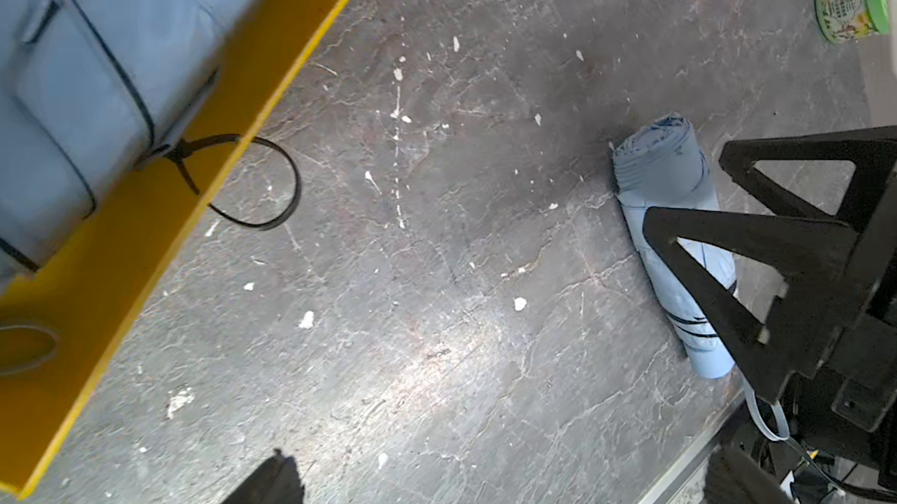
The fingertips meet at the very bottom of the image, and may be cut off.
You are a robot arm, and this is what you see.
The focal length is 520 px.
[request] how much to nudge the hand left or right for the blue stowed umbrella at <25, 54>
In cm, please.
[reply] Left by 13.0 cm.
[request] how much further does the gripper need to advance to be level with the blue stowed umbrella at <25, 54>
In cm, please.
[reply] About 8.0 cm.
